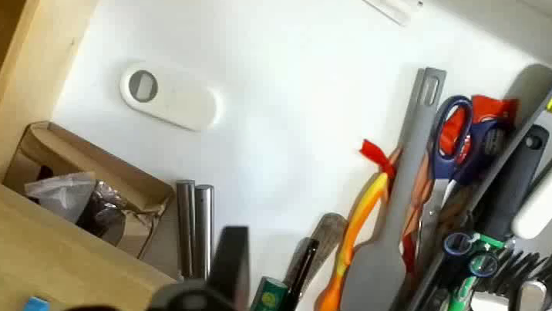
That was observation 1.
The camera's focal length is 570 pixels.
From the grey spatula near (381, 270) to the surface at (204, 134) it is 22.1 centimeters.
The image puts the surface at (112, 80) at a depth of 57.5 centimeters.
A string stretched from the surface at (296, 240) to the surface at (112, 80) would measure 24.3 centimeters.
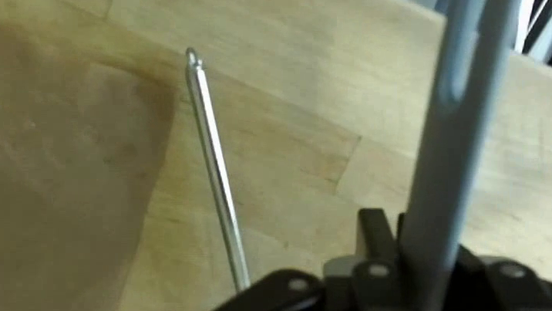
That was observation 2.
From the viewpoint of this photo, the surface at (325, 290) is 12.2 centimeters away.
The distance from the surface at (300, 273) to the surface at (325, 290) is 0.6 centimeters.
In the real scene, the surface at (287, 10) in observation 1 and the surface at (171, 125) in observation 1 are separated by 16.2 centimeters, point to point.
